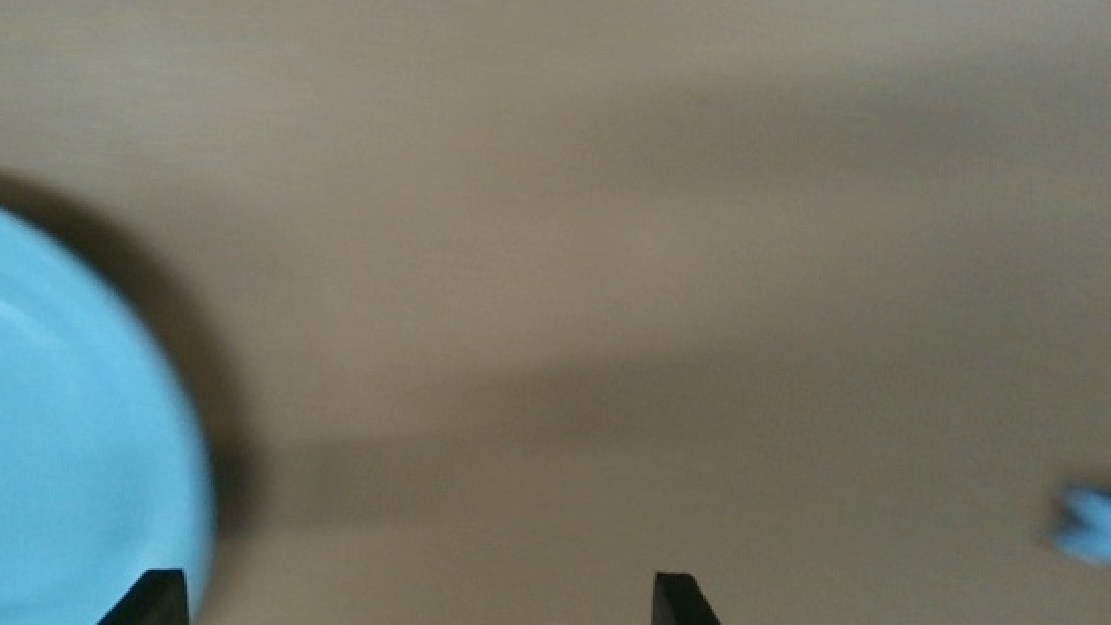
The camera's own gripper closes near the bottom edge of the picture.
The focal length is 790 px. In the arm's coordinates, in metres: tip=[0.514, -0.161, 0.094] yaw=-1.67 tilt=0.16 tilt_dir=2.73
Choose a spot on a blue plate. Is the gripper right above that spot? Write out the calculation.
Blue plate: at (1, 406)
Going straight down, the gripper lands at: (452, 431)
Offset right in the image ≈ -0.153 m
Offset up in the image ≈ 0.012 m
Image right, in the arm's axes = (cos(yaw), sin(yaw)) = (cos(-1.67), sin(-1.67)) = (-0.099, -0.995)
Image up, in the arm's axes = (-sin(yaw), cos(yaw)) = (0.995, -0.099)
Move = offset right · image right + offset up · image up = -0.153 · (-0.099, -0.995) + 0.012 · (0.995, -0.099) = (0.027, 0.151) m
Target = tip + move = (0.514, -0.161) + (0.027, 0.151) = (0.541, -0.010) m
Distance to move = √(0.027² + 0.151²) = 0.153 m
Lined up (within 0.02 m)? 0.153 ≥ 0.02, so no
